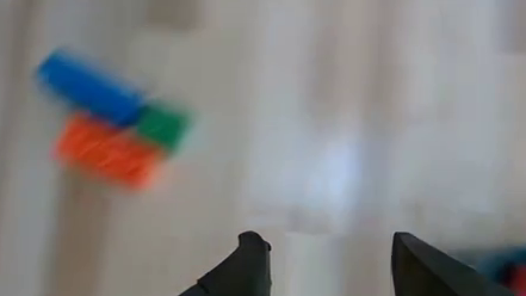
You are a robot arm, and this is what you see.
Q: If the robot collected items in top-down order as shown in the photo, which of the orange block at 98,147 or the blue block at 100,93 would be collected earlier?
A: the blue block
Q: To drag the blue block at 100,93 away from the centre of the photo, which way should it be pulled, left or right?
A: left
